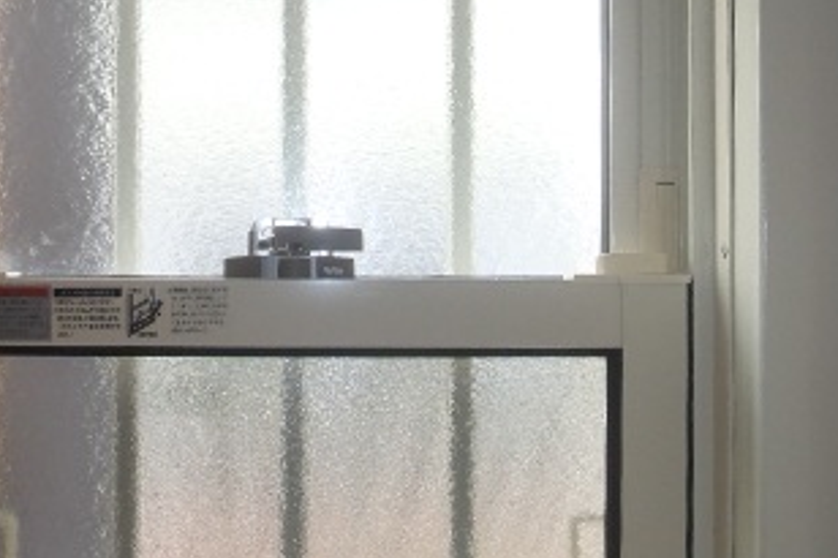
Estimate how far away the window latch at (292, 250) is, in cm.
96.6
